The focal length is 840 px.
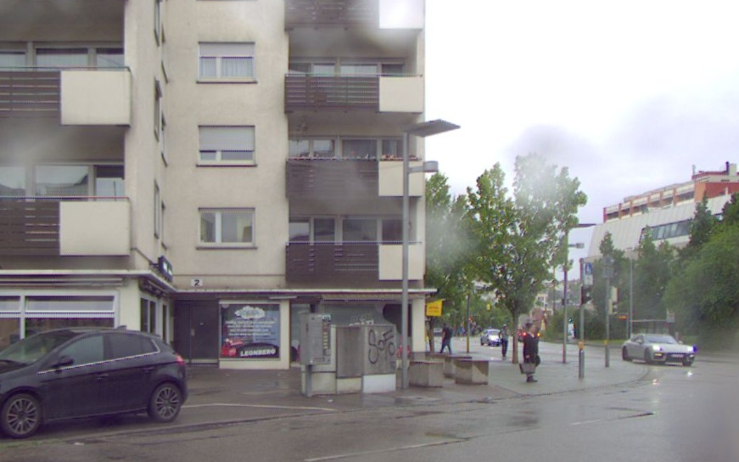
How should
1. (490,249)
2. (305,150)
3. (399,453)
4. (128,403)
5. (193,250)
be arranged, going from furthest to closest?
(490,249)
(305,150)
(193,250)
(128,403)
(399,453)

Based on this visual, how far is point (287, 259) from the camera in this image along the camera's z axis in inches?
1124

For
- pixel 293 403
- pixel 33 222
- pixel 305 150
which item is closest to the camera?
pixel 293 403

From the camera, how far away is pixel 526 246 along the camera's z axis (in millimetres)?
40316

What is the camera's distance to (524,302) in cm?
4005

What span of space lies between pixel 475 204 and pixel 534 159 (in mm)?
3214

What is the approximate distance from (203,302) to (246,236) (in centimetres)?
449

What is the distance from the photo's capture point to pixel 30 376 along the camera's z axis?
11.0 meters

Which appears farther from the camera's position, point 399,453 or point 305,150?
point 305,150

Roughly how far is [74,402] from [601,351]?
29.3m

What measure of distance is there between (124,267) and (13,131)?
4354 millimetres

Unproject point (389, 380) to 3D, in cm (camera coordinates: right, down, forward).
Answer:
(46, 338, 1972)

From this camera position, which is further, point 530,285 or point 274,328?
point 530,285

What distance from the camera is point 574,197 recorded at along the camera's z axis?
39259 mm

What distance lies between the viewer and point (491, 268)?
132 feet

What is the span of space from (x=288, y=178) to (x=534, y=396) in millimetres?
13350

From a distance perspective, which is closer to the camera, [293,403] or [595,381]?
[293,403]

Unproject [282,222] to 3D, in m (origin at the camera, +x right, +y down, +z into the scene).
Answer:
(-3.02, -0.32, 28.94)

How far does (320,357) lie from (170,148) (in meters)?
13.0

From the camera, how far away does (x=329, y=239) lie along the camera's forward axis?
28.8m

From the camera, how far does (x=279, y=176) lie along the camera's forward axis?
1145 inches

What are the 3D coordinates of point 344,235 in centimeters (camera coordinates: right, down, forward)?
(-109, 20, 3590)

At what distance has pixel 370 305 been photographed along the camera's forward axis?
2928 centimetres
